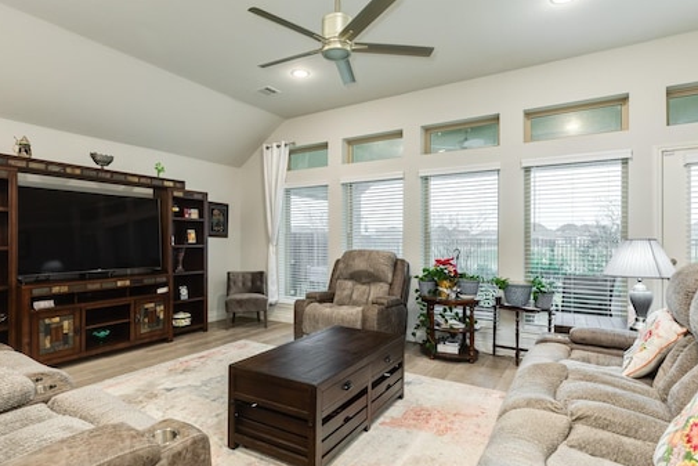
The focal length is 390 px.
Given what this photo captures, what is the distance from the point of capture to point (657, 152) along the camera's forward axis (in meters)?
3.69

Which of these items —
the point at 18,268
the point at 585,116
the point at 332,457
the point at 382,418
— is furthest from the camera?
the point at 585,116

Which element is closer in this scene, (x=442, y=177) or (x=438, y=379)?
(x=438, y=379)

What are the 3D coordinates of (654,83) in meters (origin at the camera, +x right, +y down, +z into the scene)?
(2.72, -1.33, 3.71)

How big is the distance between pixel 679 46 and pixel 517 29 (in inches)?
57.2

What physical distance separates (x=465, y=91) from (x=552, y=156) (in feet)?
3.90

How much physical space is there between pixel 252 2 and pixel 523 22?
2196 millimetres

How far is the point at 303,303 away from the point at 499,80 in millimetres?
3200

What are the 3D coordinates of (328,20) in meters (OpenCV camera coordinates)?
(-0.14, -1.33, 2.47)

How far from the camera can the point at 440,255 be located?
473 centimetres

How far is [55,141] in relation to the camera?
13.0 feet

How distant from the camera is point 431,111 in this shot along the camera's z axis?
15.4ft

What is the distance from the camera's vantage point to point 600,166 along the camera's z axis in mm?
3974

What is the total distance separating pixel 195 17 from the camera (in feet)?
10.2

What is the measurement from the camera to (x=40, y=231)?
3.53 meters

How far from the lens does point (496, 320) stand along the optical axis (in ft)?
13.9

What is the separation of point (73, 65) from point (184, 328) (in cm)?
306

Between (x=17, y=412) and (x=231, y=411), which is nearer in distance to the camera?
(x=17, y=412)

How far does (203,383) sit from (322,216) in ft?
9.60

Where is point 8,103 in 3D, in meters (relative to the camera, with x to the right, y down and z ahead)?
(-3.17, -1.21, 3.45)

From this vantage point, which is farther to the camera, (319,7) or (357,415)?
(319,7)

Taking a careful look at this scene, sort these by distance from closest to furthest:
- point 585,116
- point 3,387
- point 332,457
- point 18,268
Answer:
point 3,387 → point 332,457 → point 18,268 → point 585,116

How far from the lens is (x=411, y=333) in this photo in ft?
15.5
